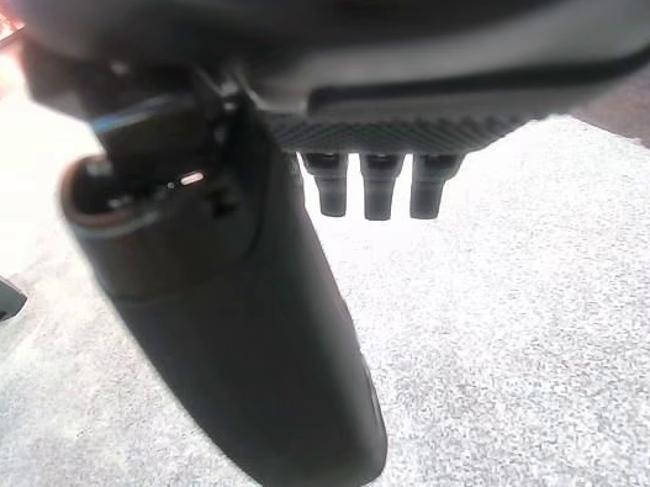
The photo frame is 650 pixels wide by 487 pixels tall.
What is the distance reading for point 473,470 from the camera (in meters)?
0.35

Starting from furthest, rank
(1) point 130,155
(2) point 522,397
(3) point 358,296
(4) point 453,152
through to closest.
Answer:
(3) point 358,296 > (2) point 522,397 > (4) point 453,152 > (1) point 130,155

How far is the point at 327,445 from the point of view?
8.0 cm

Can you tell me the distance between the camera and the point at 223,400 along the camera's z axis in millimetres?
71

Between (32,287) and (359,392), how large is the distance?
101.4 cm

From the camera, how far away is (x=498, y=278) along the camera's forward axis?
1.501ft

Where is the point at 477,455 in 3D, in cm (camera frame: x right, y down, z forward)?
(15.0, 20.9, 35.4)

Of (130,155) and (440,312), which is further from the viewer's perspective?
(440,312)

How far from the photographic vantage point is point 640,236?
41.7 cm

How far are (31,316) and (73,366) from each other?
232 millimetres

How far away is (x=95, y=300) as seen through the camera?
29.28 inches

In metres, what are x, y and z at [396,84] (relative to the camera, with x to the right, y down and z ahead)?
(0.010, -0.022, 0.052)

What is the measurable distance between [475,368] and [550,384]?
7.4cm

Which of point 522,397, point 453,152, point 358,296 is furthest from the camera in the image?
point 358,296

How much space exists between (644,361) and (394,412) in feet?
0.84

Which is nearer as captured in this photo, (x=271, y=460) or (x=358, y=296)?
(x=271, y=460)

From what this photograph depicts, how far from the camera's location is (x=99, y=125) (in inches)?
2.12

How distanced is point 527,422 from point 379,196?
0.34m

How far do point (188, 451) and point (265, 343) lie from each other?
1.619 ft

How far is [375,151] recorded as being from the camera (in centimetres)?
7.7

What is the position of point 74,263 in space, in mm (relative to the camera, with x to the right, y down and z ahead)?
(-556, 44, 864)

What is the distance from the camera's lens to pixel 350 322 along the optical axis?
82 mm

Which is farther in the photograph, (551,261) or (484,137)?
(551,261)
